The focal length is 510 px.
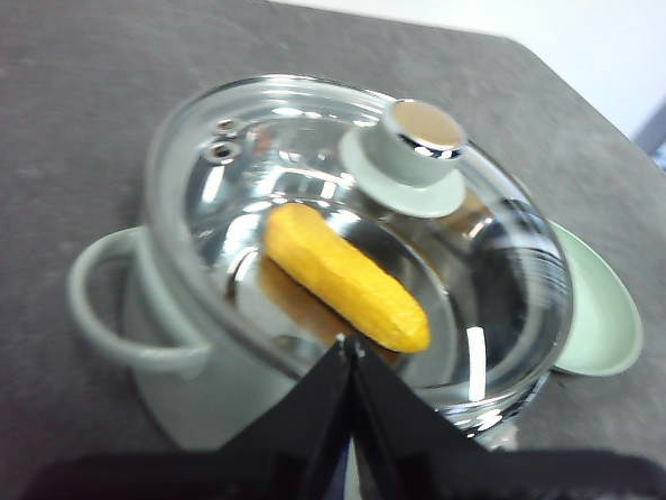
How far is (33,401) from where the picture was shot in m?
0.291

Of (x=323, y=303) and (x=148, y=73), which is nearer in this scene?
(x=323, y=303)

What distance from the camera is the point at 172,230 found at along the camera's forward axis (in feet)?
0.738

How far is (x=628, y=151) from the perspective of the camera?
2.734ft

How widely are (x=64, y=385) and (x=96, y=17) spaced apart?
0.443 metres

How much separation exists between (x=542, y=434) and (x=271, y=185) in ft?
0.912

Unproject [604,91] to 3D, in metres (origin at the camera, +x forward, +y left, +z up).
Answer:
(1.368, -0.739, 0.432)

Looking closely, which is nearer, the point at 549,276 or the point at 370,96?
the point at 549,276

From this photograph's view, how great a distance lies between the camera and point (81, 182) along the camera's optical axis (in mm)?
408

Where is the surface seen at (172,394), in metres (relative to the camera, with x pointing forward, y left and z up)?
(0.248, 0.077, -0.069)

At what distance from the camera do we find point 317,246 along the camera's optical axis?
328 millimetres

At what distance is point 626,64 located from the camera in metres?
1.309

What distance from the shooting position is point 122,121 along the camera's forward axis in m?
0.471

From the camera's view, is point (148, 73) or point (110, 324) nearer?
point (110, 324)

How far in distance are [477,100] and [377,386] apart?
2.464 ft

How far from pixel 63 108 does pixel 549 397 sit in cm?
48.5

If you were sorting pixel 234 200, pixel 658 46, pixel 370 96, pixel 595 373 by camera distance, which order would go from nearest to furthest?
1. pixel 234 200
2. pixel 370 96
3. pixel 595 373
4. pixel 658 46

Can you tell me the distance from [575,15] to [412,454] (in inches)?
49.63

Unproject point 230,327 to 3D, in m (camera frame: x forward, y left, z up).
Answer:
(0.203, 0.040, -0.031)

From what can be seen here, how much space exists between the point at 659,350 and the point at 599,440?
16.6cm

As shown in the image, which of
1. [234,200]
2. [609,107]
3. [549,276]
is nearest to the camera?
[549,276]

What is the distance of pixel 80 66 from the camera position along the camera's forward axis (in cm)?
50.4

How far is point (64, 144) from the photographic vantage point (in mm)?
429
